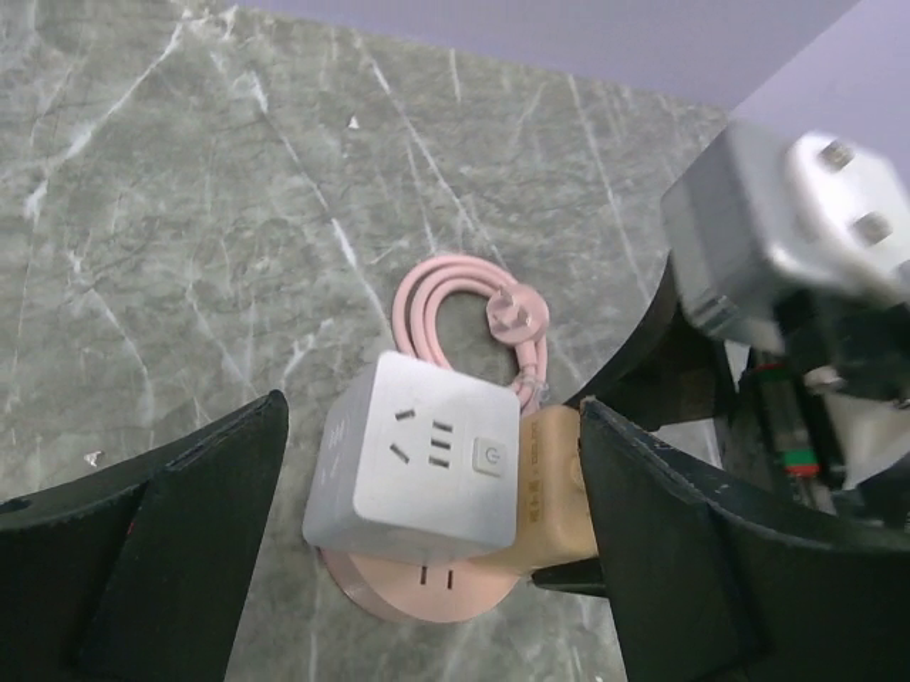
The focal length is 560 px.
Suppose the wrist-camera picture is spun 180 degrees. Of the plug or the white cube @ (420, 455), which ends up closer to the image's top?
Options: the plug | the white cube
the white cube

If the gripper shifted slightly left, as seen from its camera, would its distance to the plug become smaller or larger?
Options: smaller | larger
larger

In a camera frame with z pointing forward, is the z-offset from the plug to the white cube @ (420, 455) positive or negative?
Options: negative | positive
negative

If a torch held at the camera lights two identical objects, which ends up lit more strongly, the plug or the white cube @ (420, 455)?
Options: the plug | the white cube
the white cube

